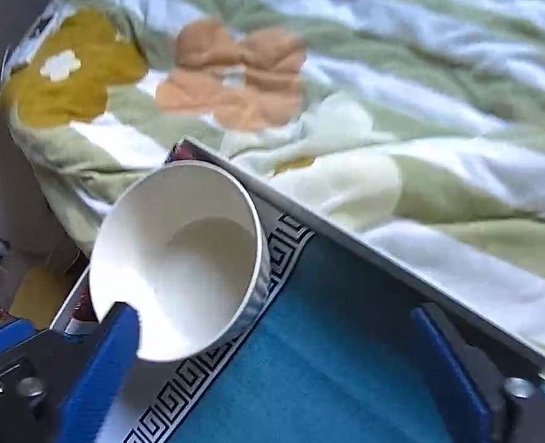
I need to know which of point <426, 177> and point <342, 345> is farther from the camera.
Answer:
Point <426, 177>
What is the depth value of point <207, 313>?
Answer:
9.4 inches
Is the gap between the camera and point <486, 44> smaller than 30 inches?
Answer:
Yes
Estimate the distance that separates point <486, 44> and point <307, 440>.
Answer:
20.9 inches
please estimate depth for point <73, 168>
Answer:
19.7 inches
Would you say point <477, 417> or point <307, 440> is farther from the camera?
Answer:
Point <307, 440>
